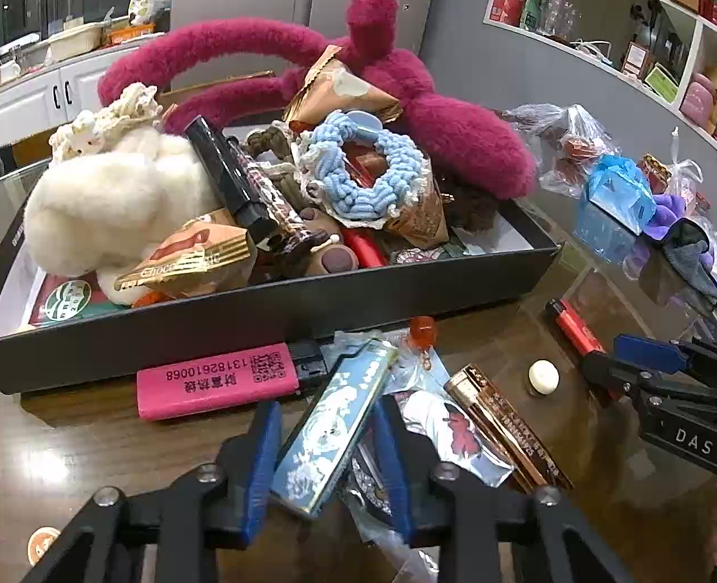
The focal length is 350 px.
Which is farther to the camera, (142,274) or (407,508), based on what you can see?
(142,274)

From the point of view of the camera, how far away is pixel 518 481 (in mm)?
120

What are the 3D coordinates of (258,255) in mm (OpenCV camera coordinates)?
(-39, -15, 132)

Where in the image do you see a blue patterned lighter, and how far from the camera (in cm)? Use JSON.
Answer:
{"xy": [337, 427], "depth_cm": 11.4}

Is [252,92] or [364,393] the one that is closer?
[364,393]

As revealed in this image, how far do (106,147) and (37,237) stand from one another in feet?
0.166

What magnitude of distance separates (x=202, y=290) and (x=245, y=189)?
0.135 feet

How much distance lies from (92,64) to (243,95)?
4.655ft

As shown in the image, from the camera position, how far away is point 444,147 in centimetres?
17.8

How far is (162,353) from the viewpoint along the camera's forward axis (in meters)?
0.117

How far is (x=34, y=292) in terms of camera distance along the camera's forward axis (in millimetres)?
130

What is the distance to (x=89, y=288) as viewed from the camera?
0.449 feet

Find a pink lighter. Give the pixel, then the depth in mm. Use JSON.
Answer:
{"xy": [219, 382], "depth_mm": 122}

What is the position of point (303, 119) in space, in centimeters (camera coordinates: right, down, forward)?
(-2.6, -8.7, 15.8)

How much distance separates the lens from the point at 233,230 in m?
0.104

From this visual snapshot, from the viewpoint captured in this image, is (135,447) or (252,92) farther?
(252,92)

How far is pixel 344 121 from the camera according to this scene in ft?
0.511

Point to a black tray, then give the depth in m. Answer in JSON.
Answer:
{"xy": [247, 329], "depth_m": 0.128}

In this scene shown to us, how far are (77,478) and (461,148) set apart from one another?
242mm

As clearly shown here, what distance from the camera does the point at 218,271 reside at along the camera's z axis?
4.20 inches
